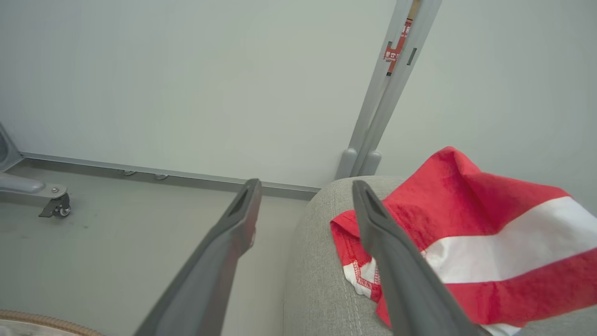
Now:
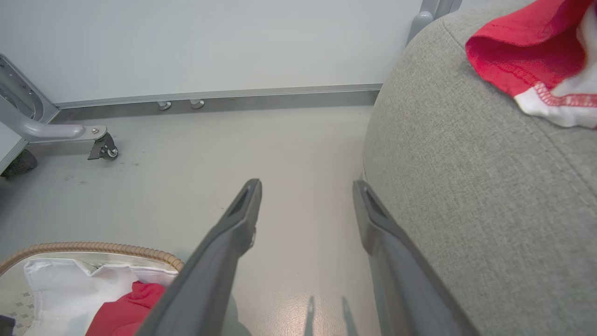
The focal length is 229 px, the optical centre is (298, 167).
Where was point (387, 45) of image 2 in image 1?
[324, 164]
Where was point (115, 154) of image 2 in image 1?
[67, 213]
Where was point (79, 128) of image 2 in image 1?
[39, 184]
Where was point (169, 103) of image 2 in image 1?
[133, 171]
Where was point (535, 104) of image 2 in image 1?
[351, 274]
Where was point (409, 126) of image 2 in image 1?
[303, 258]
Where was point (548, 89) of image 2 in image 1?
[358, 266]
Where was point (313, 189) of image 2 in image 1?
[247, 277]
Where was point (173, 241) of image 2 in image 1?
[102, 315]
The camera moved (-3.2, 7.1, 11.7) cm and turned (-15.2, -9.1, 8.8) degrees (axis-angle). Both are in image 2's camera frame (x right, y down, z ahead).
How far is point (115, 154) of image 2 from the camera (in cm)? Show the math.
Match in image 1: (67, 213)
Lens distortion: too large to triangulate
Estimated depth: about 56.3 cm
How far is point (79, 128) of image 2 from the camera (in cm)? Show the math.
Match in image 1: (39, 184)
Lens distortion: too large to triangulate
Estimated depth: about 52.1 cm
